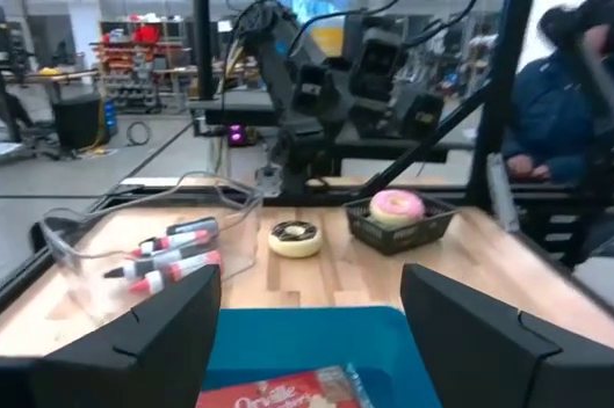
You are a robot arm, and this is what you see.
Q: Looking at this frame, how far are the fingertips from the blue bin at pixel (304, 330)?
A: My estimate: 10.3 inches.
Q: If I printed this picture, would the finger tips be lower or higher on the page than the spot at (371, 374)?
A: In the picture, the finger tips appear higher than the spot at (371, 374).
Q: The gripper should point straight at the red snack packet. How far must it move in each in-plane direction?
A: Move 0.3 inches left and 7.9 inches down.
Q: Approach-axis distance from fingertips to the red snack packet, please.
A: Still 5.8 inches.
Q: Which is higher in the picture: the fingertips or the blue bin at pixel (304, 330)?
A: In the picture, the fingertips appear higher than the blue bin at pixel (304, 330).
